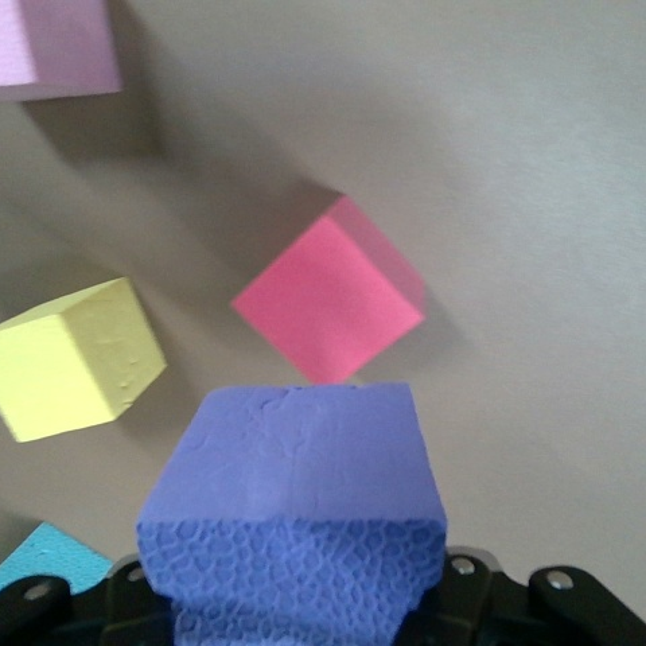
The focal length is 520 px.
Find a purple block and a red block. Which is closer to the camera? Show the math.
Purple block: at (292, 521), depth ≈ 10.0 cm
Red block: at (339, 296), depth ≈ 21.7 cm
Depths: 10.0 < 21.7
Closer: purple block
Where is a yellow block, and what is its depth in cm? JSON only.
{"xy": [67, 364], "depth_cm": 24.6}
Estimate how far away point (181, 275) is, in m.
0.290
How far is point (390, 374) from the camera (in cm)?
29.3
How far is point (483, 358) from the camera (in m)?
0.283
